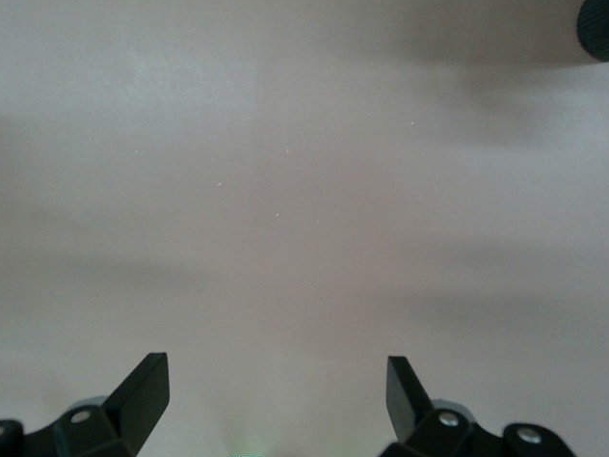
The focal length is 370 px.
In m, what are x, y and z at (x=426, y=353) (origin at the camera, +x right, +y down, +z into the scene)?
(0.188, 0.193, 0.573)

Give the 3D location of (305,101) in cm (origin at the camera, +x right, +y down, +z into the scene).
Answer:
(0.2, -17.3, 50.8)

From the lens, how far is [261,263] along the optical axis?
1.854 feet

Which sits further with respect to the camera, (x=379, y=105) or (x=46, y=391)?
(x=46, y=391)

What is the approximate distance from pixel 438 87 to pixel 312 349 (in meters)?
0.424

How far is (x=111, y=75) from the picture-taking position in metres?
0.523

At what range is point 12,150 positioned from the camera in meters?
0.561

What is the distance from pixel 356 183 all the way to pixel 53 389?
0.633 m

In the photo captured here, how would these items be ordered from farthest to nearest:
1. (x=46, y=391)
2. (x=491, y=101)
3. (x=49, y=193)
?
(x=46, y=391)
(x=49, y=193)
(x=491, y=101)

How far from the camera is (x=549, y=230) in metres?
0.516

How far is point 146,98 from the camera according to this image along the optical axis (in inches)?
20.70

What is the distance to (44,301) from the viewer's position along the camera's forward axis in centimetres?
61.4

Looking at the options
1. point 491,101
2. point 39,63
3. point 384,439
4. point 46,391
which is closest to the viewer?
point 491,101

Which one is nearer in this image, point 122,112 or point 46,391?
point 122,112

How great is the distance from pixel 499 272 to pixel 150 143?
539 millimetres

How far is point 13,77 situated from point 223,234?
37.6cm

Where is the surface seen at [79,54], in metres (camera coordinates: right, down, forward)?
(-0.316, -0.245, 0.521)

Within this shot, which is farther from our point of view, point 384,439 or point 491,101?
point 384,439

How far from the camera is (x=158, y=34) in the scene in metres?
0.505

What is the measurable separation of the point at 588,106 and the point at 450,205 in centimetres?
21.1

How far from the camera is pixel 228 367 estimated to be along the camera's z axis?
0.611 metres

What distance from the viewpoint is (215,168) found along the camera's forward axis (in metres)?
0.539

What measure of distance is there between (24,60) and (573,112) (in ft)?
2.485
